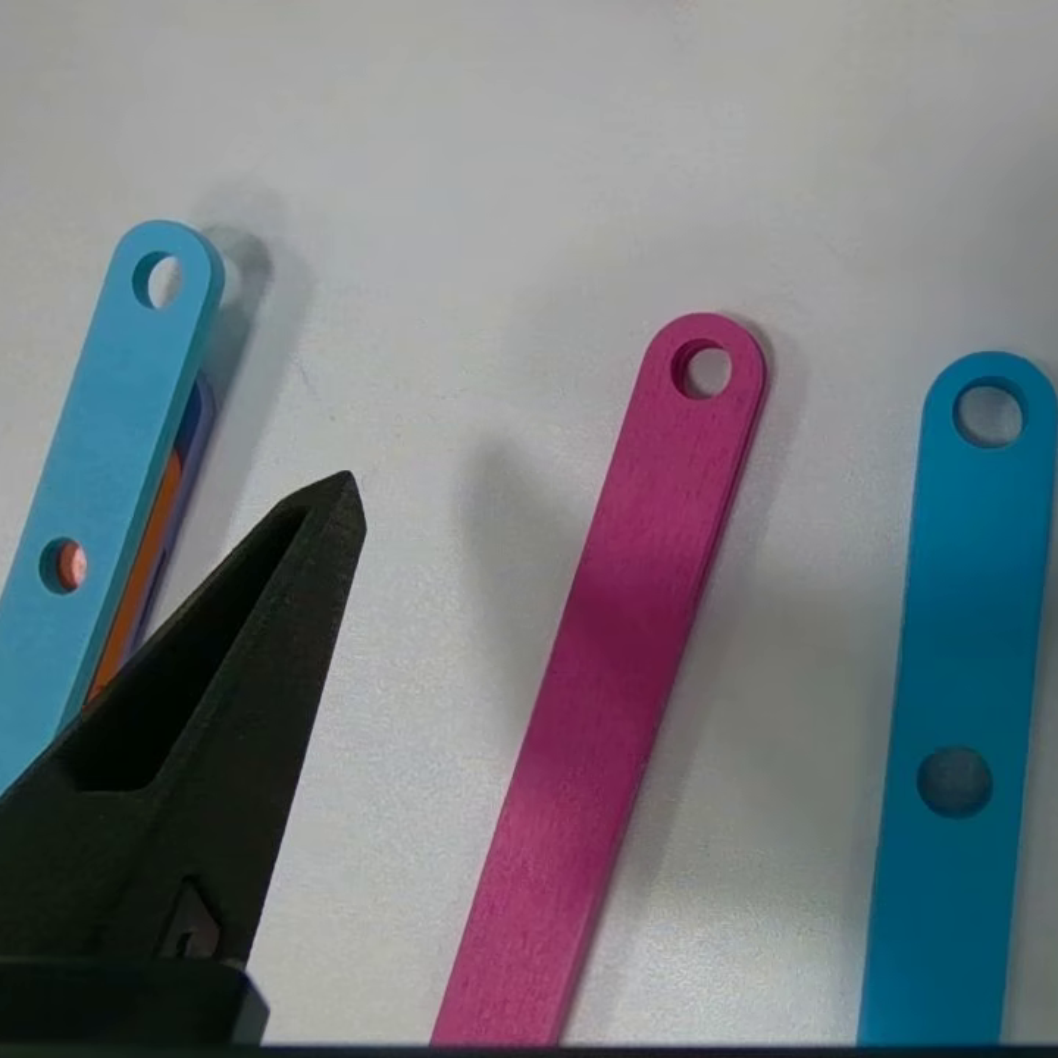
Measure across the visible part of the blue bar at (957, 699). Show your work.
Actual size ≈ 1.8 cm
Edges: (894, 693), (1034, 707)
Size in the image = √((1034 - 894)² + (707 - 693)²) = 141 px
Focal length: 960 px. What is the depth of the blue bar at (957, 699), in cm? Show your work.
Depth = focal length × actual size / size in the image = 960 × 1.8 / 141 = 12.3 cm
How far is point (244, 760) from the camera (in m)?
0.09
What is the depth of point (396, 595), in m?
0.16
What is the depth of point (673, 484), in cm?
14.1
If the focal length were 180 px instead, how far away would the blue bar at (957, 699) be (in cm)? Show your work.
Depth = focal length × actual size / size in the image = 180 × 1.8 / 141 = 2.3 cm
